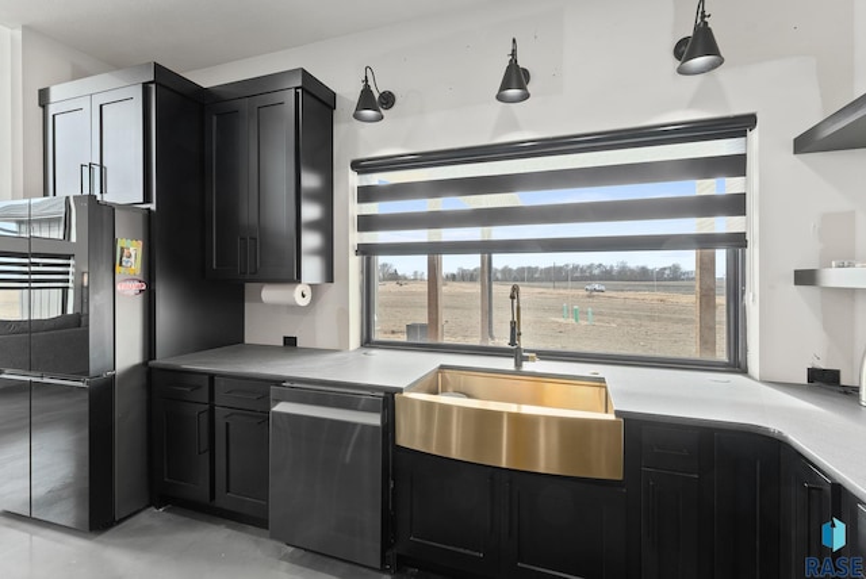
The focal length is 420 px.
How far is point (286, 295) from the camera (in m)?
2.766
